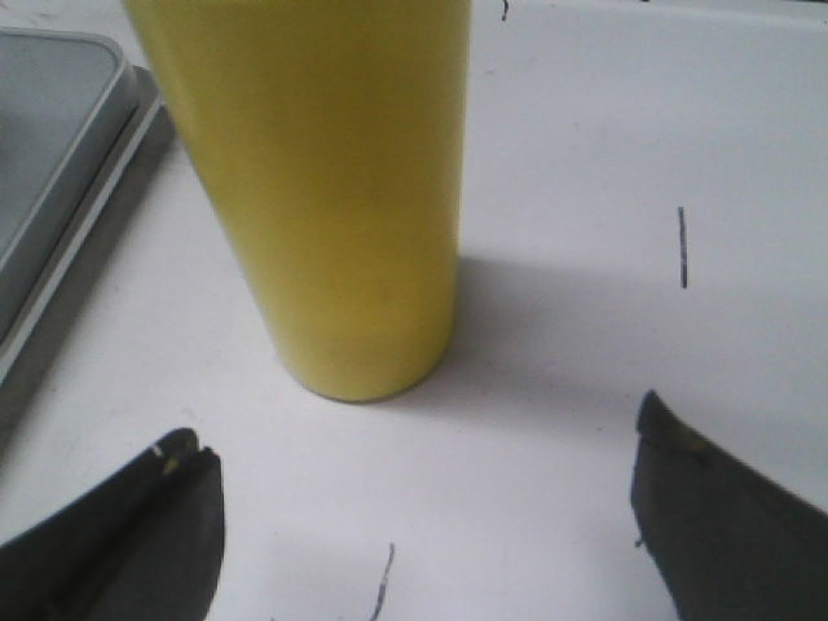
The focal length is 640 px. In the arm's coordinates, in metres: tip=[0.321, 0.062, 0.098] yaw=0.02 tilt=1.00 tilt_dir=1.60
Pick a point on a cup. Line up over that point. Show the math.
Cup: pixel (317, 110)
Going straight down, the gripper lands at: (435, 573)
Gap right in the picture ~ -0.015 m
Gap up in the picture ~ 0.046 m
Picture right, in the arm's axes = (cos(yaw), sin(yaw)) = (cos(0.02), sin(0.02)) = (1.000, 0.020)
Picture up, in the arm's axes = (-sin(yaw), cos(yaw)) = (-0.020, 1.000)
Move = gap right * picture right + gap up * picture up = -0.015 * (1.000, 0.020) + 0.046 * (-0.020, 1.000) = (-0.016, 0.046) m
Goal = tip + move = (0.321, 0.062) + (-0.016, 0.046) = (0.305, 0.108) m
Length of the move = sqrt((-0.016)**2 + 0.046**2) = 0.049 m
Lined up already (within 0.02 m)? 0.049 >= 0.02, so no
